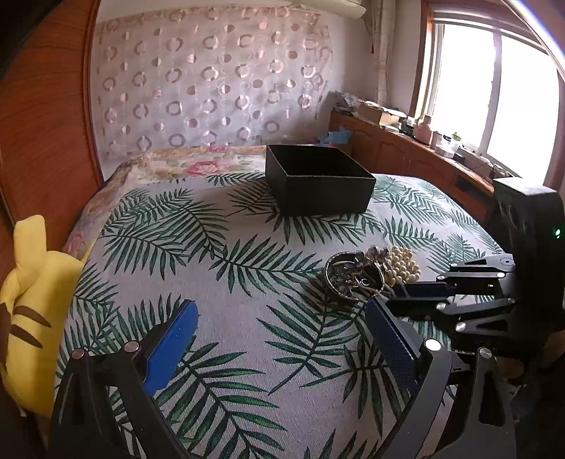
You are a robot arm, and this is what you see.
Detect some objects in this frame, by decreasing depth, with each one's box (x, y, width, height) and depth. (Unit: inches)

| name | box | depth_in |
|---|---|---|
| wooden cabinet | [329, 112, 166, 111] | 62.4 |
| cardboard box | [357, 101, 49, 25] | 59.2 |
| pink bottle | [413, 115, 19, 30] | 51.9 |
| black box | [265, 145, 111, 71] | 9.5 |

